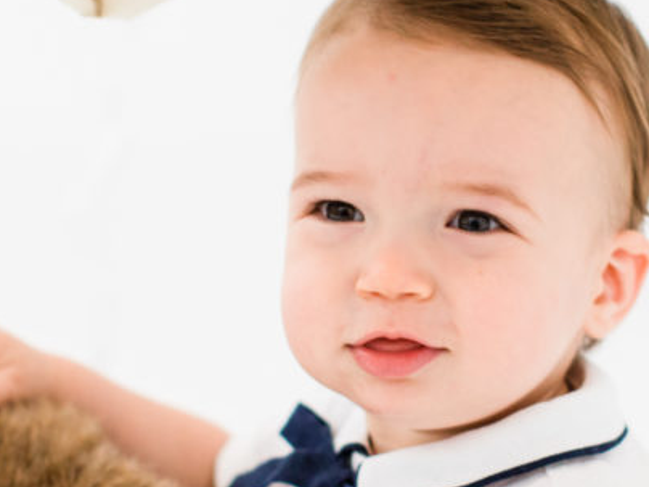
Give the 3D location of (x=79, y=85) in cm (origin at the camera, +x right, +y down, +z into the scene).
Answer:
(-26, -16, 168)

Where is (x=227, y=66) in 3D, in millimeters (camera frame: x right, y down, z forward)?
(-108, -196, 1788)

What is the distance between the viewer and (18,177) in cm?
171

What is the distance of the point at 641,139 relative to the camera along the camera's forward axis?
765 millimetres

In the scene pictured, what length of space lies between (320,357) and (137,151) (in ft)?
3.48

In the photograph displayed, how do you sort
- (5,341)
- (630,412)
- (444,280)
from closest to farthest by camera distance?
(444,280) → (5,341) → (630,412)

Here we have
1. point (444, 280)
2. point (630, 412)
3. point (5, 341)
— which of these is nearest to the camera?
point (444, 280)

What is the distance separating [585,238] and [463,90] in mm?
91

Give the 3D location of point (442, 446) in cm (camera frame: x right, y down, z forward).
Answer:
(5, 9, 73)

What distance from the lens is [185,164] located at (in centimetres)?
182

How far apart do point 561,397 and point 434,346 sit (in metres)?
0.07

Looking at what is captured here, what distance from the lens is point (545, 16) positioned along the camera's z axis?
714mm

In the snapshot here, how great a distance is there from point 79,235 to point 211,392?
0.72ft

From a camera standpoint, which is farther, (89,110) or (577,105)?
(89,110)

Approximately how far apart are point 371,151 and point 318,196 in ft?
0.13

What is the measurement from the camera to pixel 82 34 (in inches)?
65.1

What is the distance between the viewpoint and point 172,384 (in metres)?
1.61

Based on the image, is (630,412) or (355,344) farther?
(630,412)

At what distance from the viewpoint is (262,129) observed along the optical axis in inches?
70.7

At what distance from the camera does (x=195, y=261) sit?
1799 mm

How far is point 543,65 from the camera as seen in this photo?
708 millimetres

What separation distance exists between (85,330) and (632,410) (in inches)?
22.0

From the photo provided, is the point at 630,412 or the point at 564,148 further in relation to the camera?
the point at 630,412
